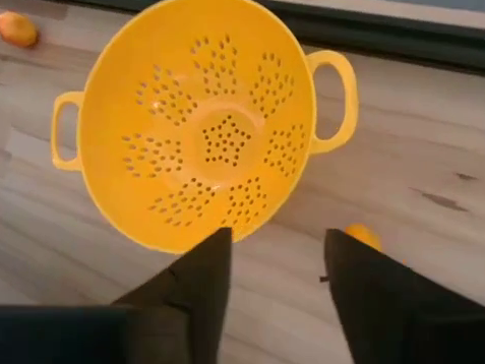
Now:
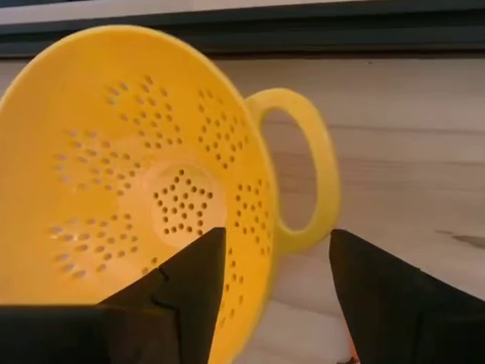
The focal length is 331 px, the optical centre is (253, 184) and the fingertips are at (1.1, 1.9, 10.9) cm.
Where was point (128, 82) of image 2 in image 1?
[211, 38]
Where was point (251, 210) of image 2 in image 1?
[280, 149]
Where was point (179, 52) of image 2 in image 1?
[264, 19]
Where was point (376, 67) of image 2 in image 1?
[375, 63]
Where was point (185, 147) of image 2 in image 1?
[236, 98]
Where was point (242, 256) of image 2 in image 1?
[268, 181]
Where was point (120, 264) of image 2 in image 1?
[166, 177]
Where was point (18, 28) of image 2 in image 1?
out of view
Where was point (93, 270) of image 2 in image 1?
[145, 175]
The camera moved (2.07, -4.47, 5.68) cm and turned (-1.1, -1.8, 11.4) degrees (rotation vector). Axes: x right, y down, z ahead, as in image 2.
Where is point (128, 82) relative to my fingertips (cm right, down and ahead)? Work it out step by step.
Match in image 1: (211, 38)
Lens distortion: small
With the camera's turn undone = (211, 38) rotated by (1.1, 1.8, -11.4) degrees = (192, 41)
Parallax in x = 192 − 128 = 64 px
Pixels from centre = 192 − 253 = -61 px
Depth = (focal length × move right − pixels from centre × move ahead) ÷ parallax = (331 × 2.07 − (-61) × 5.68) ÷ 64 = (685.17 − (-346.48)) ÷ 64 = 1031.65 ÷ 64 = 16.1 cm
Right of the camera = (x − centre x) × depth ÷ focal length = (128 − 253) × 16.1 ÷ 331 = -6.1 cm
Down from the camera = (y − centre y) × depth ÷ focal length = (82 − 184) × 16.1 ÷ 331 = -5.0 cm
From the fingertips = (right, down, depth) − fingertips = (-6.1, -5.0, 16.1) − (1.1, 1.9, 10.9) = (-7.2, -6.9, 5.2) cm
Between the fingers? no
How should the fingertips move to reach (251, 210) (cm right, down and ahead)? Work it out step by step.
Match in image 1: (280, 149)
Lens distortion: small
With the camera's turn undone = (280, 149) rotated by (1.1, 1.8, -11.4) degrees = (282, 137)
Parallax in y = 137 − 210 = -73 px
Pixels from centre = 137 − 184 = -47 px
Depth = (focal length × move down − pixels from centre × move ahead) ÷ parallax = (331 × (-4.47) − (-47) × 5.68) ÷ (-73) = (-1479.57 − (-266.96)) ÷ (-73) = -1212.61 ÷ (-73) = 16.6 cm
Right of the camera = (x − centre x) × depth ÷ focal length = (251 − 253) × 16.6 ÷ 331 = -0.1 cm
Down from the camera = (y − centre y) × depth ÷ focal length = (210 − 184) × 16.6 ÷ 331 = 1.3 cm
From the fingertips = (right, down, depth) − fingertips = (-0.1, 1.3, 16.6) − (1.1, 1.9, 10.9) = (-1.2, -0.6, 5.7) cm
Between the fingers? no
